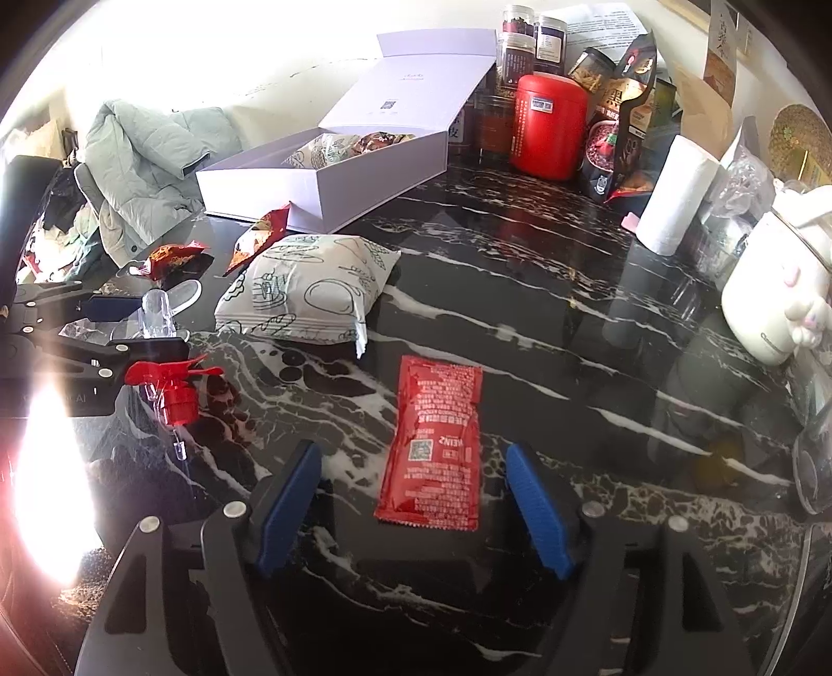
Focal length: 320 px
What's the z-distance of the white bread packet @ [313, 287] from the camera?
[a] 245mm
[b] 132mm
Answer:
[b] 132mm
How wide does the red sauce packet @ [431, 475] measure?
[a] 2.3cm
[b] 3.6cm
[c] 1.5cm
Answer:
[b] 3.6cm
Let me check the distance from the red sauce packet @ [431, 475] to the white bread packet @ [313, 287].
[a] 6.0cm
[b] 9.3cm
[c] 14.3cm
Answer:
[b] 9.3cm
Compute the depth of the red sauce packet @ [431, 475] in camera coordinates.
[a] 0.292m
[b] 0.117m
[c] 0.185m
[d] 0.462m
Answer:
[b] 0.117m
